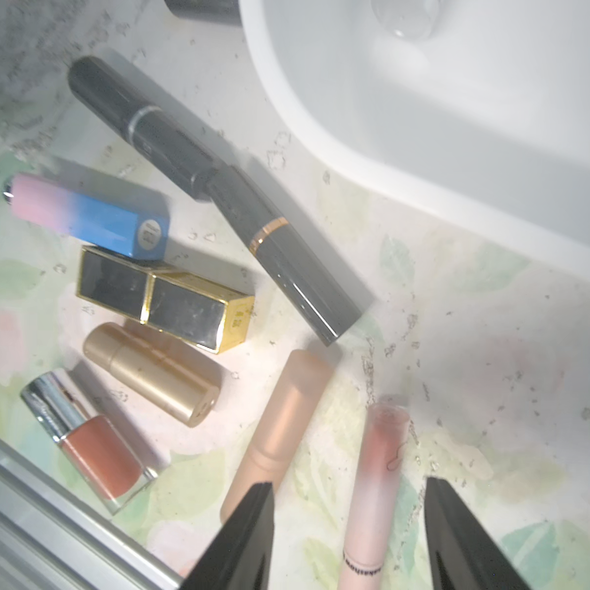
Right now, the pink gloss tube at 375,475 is 2 in from the gripper tips.
